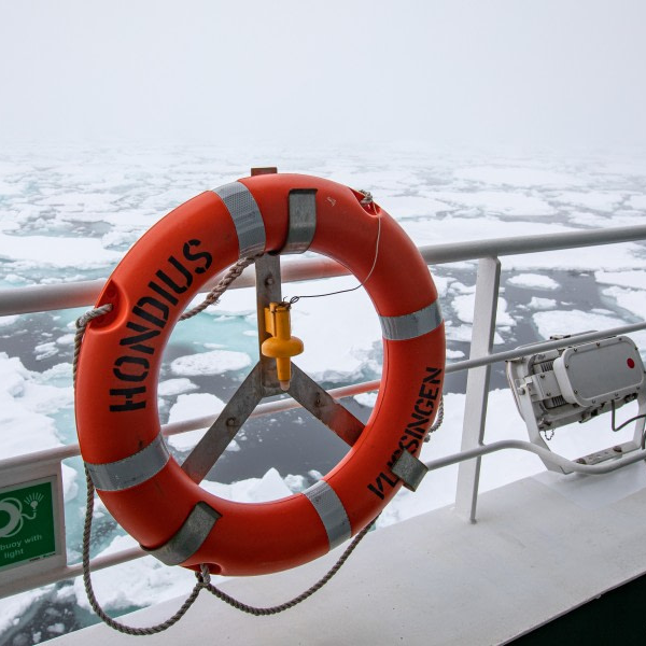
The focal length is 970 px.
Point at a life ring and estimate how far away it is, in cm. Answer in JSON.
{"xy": [150, 328], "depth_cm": 165.0}
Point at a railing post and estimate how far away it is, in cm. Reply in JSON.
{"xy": [477, 384], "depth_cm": 237.8}
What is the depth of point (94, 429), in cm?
164.5
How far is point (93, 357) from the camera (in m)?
1.63
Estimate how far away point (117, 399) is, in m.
1.64
